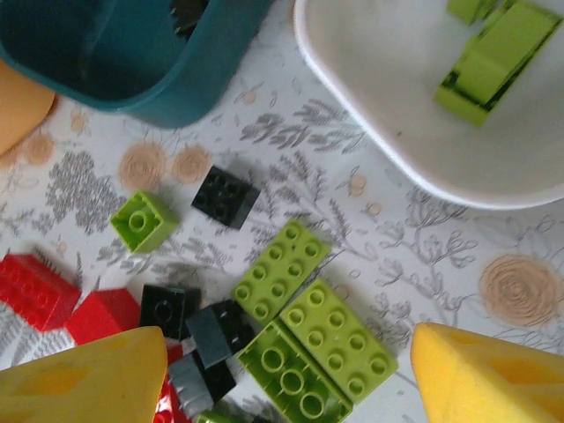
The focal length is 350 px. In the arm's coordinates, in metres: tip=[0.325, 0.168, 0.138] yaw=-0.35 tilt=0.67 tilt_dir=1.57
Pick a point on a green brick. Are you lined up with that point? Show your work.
Green brick: pixel (345, 348)
Going straight down, the gripper lands at: (337, 307)
Offset right in the picture ≈ 0.004 m
Offset up in the picture ≈ -0.022 m
Picture right, in the arm's axes = (cos(yaw), sin(yaw)) = (cos(-0.35), sin(-0.35)) = (0.939, -0.343)
Picture up, in the arm's axes = (-sin(yaw), cos(yaw)) = (0.343, 0.939)
Move = offset right × picture right + offset up × picture up = 0.004 × (0.939, -0.343) + (-0.022) × (0.343, 0.939) = (-0.004, -0.022) m
Goal = tip + move = (0.325, 0.168) + (-0.004, -0.022) = (0.321, 0.146) m
Length of the move = √((-0.004)² + (-0.022)²) = 0.022 m
Lined up (within 0.02 m)? 0.022 ≥ 0.02, so no
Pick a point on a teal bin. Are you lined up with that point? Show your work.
Teal bin: pixel (112, 55)
Going straight down, the gripper lands at: (337, 307)
Offset right in the picture ≈ -0.175 m
Offset up in the picture ≈ 0.198 m
Picture right, in the arm's axes = (cos(yaw), sin(yaw)) = (cos(-0.35), sin(-0.35)) = (0.939, -0.343)
Picture up, in the arm's axes = (-sin(yaw), cos(yaw)) = (0.343, 0.939)
Move = offset right × picture right + offset up × picture up = -0.175 × (0.939, -0.343) + 0.198 × (0.343, 0.939) = (-0.096, 0.246) m
Goal = tip + move = (0.325, 0.168) + (-0.096, 0.246) = (0.229, 0.414) m
Length of the move = √((-0.096)² + 0.246²) = 0.264 m
Lined up (within 0.02 m)? 0.264 ≥ 0.02, so no
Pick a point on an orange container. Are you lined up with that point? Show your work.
Orange container: pixel (26, 101)
Going straight down, the gripper lands at: (337, 307)
Offset right in the picture ≈ -0.227 m
Offset up in the picture ≈ 0.153 m
Picture right, in the arm's axes = (cos(yaw), sin(yaw)) = (cos(-0.35), sin(-0.35)) = (0.939, -0.343)
Picture up, in the arm's axes = (-sin(yaw), cos(yaw)) = (0.343, 0.939)
Move = offset right × picture right + offset up × picture up = -0.227 × (0.939, -0.343) + 0.153 × (0.343, 0.939) = (-0.161, 0.222) m
Goal = tip + move = (0.325, 0.168) + (-0.161, 0.222) = (0.164, 0.390) m
Length of the move = √((-0.161)² + 0.222²) = 0.274 m
Lined up (within 0.02 m)? 0.274 ≥ 0.02, so no
